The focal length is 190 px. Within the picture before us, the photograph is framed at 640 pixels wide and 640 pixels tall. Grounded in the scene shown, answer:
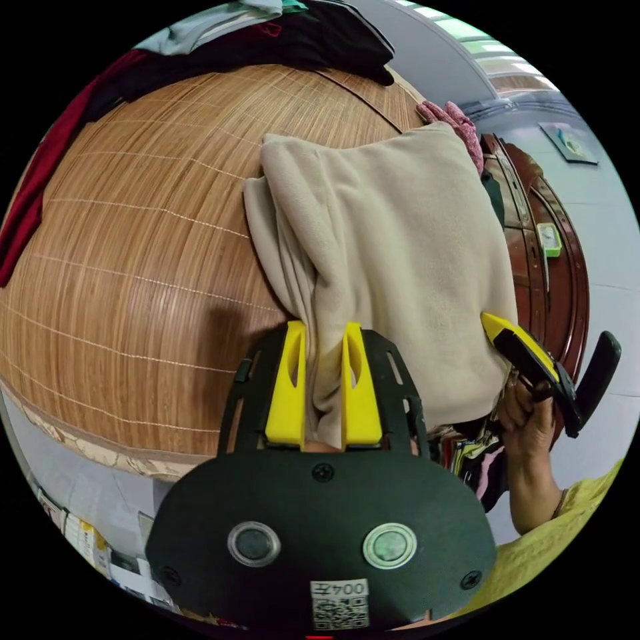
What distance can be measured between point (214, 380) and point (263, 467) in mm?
163

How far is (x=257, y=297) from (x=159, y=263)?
0.373 feet

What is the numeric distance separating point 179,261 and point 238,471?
0.639ft

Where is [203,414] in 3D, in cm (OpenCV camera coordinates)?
(-13.0, 9.6, 16.9)

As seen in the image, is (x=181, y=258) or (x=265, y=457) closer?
(x=265, y=457)

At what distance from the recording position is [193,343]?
0.165 metres

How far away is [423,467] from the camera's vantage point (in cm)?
4.5

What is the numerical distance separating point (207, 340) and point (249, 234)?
0.401 ft

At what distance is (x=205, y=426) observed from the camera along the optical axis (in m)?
0.168

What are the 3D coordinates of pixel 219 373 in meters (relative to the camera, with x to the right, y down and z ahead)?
(-0.110, 0.050, 0.180)

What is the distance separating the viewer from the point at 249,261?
0.630 ft

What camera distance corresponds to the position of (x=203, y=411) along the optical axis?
0.168 meters

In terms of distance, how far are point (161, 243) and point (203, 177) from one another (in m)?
0.093

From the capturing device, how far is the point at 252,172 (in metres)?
0.180

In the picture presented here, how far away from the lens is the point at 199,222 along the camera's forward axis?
0.518 feet

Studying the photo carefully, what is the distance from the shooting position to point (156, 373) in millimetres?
141

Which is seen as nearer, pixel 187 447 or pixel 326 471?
pixel 326 471

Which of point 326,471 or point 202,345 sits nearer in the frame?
point 326,471

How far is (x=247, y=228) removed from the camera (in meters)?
0.187

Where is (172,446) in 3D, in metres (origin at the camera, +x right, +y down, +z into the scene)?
(-0.168, 0.135, 0.143)

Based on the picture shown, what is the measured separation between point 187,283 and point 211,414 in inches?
5.61
